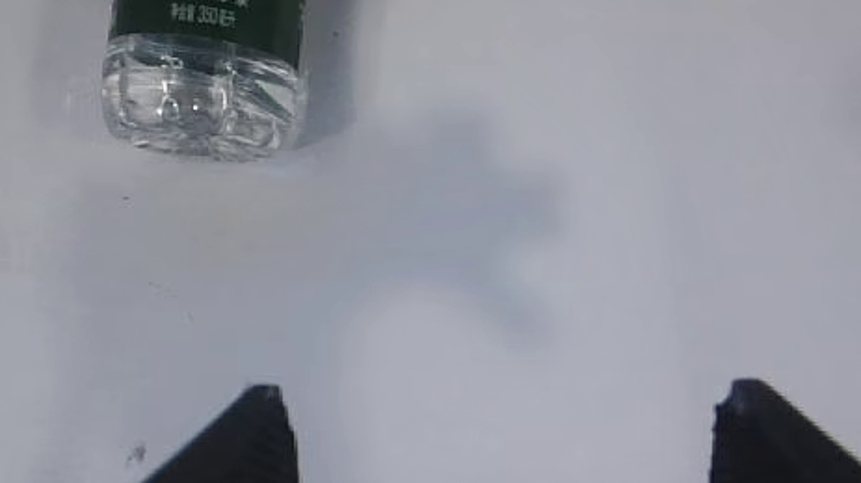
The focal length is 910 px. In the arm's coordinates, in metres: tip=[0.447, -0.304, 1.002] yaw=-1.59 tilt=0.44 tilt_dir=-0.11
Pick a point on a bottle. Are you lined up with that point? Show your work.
Bottle: at (201, 77)
Going straight down, the gripper lands at: (467, 296)
Offset right in the picture ≈ -0.084 m
Offset up in the picture ≈ 0.074 m
Picture right, in the arm's axes = (cos(yaw), sin(yaw)) = (cos(-1.59), sin(-1.59)) = (-0.019, -1.000)
Picture up, in the arm's axes = (-sin(yaw), cos(yaw)) = (1.000, -0.019)
Move = offset right × picture right + offset up × picture up = -0.084 × (-0.019, -1.000) + 0.074 × (1.000, -0.019) = (0.076, 0.083) m
Target = tip + move = (0.447, -0.304) + (0.076, 0.083) = (0.523, -0.221) m
Length of the move = √(0.076² + 0.083²) = 0.113 m
Lined up (within 0.02 m)? 0.113 ≥ 0.02, so no
